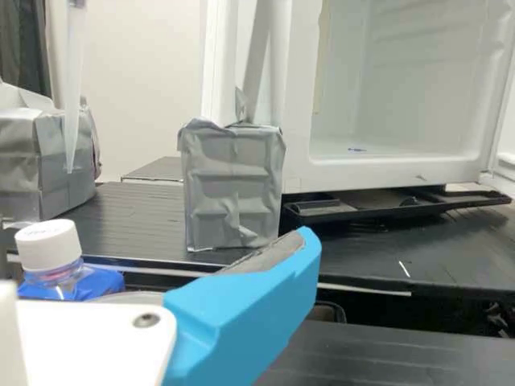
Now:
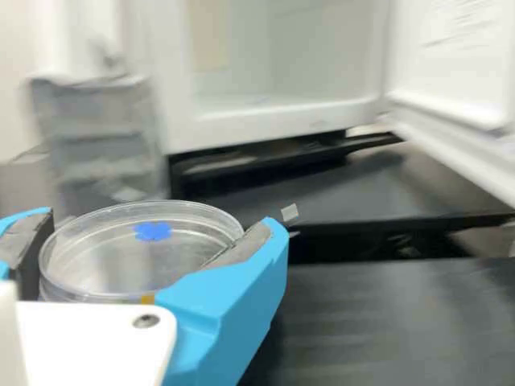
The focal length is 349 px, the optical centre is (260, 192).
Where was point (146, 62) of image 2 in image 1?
[274, 110]
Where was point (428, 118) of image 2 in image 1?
out of view
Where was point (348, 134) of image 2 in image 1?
[446, 190]
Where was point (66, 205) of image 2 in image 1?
[189, 237]
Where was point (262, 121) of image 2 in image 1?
[367, 171]
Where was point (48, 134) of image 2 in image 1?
[188, 172]
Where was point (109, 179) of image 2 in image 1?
[232, 216]
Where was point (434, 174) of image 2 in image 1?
out of view
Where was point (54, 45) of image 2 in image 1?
[209, 93]
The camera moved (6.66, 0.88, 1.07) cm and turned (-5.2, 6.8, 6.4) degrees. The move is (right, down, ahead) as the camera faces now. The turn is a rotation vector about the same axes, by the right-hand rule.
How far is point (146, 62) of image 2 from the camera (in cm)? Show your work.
In image 1: (274, 110)
Lens distortion: small
Without the rotation = (274, 110) rotated by (5.2, -6.8, -6.4) degrees = (221, 77)
Disparity in x = 221 − 146 = 75 px
Pixels from centre = 221 − 260 = -39 px
Depth = (focal length × move right − pixels from centre × move ahead) ÷ disparity = (349 × 6.66 − (-39) × 1.07) ÷ 75 = (2324.34 − (-41.73)) ÷ 75 = 2366.07 ÷ 75 = 31.5 cm
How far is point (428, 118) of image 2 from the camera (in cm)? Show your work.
In image 1: out of view, so can't triangulate
Depth ≈ 34.0 cm
